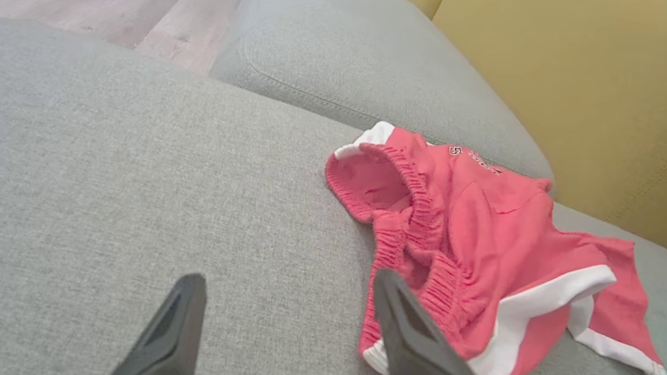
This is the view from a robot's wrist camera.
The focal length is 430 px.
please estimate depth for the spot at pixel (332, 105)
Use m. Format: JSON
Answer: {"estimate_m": 0.582}
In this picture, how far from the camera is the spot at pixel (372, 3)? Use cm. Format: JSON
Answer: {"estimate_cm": 109.3}
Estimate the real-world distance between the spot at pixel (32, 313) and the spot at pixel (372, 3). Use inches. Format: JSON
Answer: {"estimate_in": 42.6}
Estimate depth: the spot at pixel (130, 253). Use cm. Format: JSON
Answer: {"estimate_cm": 18.8}
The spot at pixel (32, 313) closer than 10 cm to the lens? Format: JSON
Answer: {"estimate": false}
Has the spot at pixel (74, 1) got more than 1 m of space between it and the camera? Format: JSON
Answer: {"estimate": true}
